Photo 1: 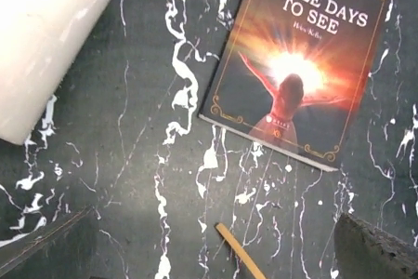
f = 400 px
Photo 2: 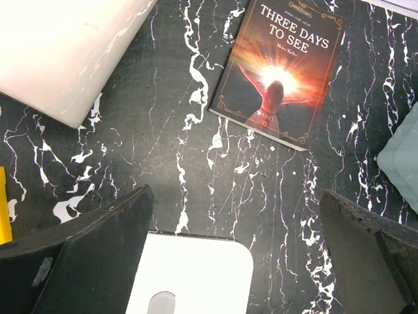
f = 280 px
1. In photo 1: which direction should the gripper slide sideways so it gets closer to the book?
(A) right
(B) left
A
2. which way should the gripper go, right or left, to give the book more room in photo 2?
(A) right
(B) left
B
